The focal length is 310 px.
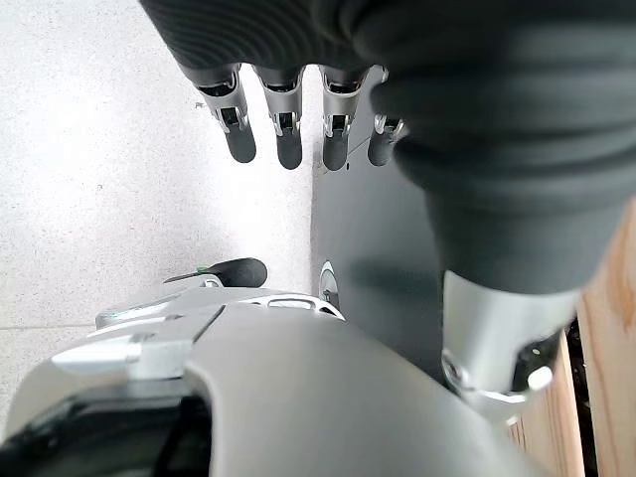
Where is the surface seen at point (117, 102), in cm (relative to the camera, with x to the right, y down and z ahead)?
(-41.8, -31.0, 63.0)

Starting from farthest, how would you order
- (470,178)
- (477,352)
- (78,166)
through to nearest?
(78,166) > (477,352) > (470,178)

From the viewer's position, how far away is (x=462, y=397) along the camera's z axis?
8.2 cm

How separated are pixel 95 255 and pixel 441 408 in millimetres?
715

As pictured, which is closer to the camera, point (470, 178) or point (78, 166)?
point (470, 178)

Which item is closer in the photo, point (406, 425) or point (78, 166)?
point (406, 425)

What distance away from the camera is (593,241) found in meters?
0.055

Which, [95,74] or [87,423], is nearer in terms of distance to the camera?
[87,423]

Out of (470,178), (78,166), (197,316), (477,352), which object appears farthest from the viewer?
(78,166)

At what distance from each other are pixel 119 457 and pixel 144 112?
2.483ft

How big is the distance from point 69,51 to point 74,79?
0.186 ft

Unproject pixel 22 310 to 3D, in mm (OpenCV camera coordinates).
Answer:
(-548, 98, 562)

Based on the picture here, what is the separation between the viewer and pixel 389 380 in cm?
7.7

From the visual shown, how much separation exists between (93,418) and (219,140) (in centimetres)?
72.9

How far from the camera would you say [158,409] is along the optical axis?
0.218 ft

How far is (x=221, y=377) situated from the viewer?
6.8cm

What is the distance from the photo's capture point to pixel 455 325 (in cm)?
7.6

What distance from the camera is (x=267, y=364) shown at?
7.4cm

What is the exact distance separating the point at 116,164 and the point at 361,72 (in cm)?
67.1

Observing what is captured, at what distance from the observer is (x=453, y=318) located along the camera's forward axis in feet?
0.248

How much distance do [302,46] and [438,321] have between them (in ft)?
0.609

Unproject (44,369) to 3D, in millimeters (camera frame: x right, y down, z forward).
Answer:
(-69, 28, 77)

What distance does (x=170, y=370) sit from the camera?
0.247 ft
